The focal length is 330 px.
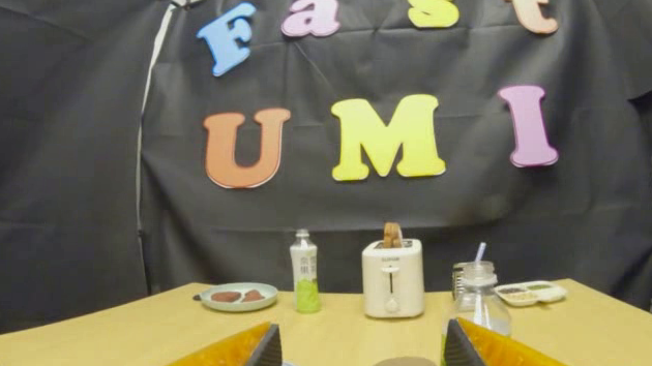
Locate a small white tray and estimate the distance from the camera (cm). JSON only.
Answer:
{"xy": [531, 293], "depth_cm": 60.0}

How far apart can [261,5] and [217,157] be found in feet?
2.476

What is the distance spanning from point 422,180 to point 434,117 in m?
0.229

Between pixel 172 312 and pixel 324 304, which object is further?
pixel 324 304

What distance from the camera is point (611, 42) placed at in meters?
0.752

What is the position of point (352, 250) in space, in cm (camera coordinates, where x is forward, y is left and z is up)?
(93.6, -7.3, -22.2)

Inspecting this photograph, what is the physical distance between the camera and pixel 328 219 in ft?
3.181

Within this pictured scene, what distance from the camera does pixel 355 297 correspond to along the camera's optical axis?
32.18 inches

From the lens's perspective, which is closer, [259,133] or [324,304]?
[324,304]

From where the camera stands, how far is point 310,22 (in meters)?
1.108

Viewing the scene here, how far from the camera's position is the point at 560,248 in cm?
76.2

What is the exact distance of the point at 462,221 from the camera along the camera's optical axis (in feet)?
2.856

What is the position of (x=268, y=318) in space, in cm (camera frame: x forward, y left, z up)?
(64.9, 13.0, -32.9)

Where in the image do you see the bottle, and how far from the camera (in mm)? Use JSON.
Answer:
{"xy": [478, 301], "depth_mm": 227}

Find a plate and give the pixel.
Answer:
(238, 297)

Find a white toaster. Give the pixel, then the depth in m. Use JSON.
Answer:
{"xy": [392, 278], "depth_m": 0.620}

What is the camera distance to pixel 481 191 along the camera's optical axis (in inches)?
34.10

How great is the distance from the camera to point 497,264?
0.826 m

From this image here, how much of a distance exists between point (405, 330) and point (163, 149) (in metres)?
1.042

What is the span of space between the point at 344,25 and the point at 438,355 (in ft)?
3.828

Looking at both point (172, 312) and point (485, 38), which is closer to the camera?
point (172, 312)
